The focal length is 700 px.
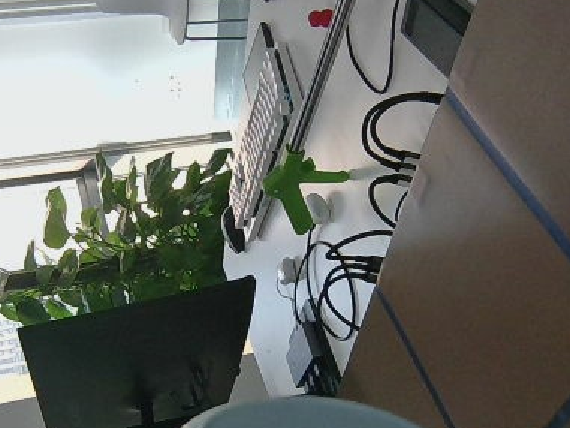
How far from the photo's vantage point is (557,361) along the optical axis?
0.479 m

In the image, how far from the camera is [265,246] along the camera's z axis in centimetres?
135.7

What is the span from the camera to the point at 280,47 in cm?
109.9

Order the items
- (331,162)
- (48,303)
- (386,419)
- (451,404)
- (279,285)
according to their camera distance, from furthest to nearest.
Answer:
(48,303), (279,285), (331,162), (451,404), (386,419)

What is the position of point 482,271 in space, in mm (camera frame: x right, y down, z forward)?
(153, 45, 549)

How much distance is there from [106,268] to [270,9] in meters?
2.081

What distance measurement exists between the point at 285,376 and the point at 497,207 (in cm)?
88.3

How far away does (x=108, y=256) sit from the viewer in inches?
118.51

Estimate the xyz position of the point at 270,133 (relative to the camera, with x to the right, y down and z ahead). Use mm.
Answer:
(-25, -128, 1137)

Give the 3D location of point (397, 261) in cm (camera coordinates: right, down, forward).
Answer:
(10.8, 4.6, 67.8)

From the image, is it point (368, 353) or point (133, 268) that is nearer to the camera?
point (368, 353)

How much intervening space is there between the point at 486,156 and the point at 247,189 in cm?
82.0

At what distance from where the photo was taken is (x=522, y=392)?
1.702 feet

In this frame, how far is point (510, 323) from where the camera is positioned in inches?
20.55

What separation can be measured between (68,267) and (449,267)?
2.560 meters

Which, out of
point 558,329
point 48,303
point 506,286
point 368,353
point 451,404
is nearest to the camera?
point 558,329

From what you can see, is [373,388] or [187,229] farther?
[187,229]

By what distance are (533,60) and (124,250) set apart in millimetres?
2659

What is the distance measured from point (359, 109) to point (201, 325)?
0.365 metres

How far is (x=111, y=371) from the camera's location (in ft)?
3.191

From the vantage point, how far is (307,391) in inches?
46.12

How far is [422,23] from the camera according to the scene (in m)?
0.672

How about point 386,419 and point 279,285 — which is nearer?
point 386,419
